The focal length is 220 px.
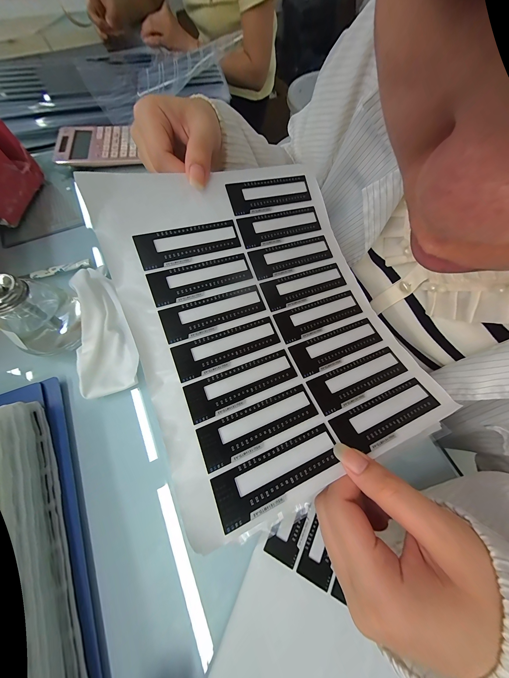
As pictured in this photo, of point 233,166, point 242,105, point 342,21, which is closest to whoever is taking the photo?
point 233,166

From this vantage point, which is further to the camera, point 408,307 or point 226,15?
point 226,15

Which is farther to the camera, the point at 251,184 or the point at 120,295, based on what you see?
the point at 251,184

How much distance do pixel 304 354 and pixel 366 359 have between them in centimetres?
5.5

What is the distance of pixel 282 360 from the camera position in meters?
0.18

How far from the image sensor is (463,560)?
102mm

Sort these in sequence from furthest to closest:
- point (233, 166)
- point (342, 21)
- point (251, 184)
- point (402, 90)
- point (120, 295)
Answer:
point (342, 21), point (233, 166), point (251, 184), point (120, 295), point (402, 90)

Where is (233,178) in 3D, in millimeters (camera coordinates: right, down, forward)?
(-20, -149, 204)

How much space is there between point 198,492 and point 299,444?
71 millimetres

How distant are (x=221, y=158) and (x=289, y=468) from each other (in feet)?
0.94

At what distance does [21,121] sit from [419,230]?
695mm

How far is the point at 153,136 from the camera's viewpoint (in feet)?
0.60

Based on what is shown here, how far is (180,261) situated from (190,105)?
5.53 inches

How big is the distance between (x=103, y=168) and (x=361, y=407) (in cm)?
55.5

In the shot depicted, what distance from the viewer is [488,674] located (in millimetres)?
89

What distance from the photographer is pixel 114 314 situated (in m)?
0.28

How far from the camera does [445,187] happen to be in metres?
0.06

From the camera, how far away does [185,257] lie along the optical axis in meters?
0.19

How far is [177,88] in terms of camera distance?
40.5 cm

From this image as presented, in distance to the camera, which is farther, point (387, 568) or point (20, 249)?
point (20, 249)

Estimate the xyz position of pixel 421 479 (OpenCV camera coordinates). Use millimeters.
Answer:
(165, 139, 217)

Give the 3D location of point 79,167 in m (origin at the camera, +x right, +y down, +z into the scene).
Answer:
(-0.308, -0.302, 0.386)

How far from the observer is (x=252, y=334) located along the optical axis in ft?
0.62
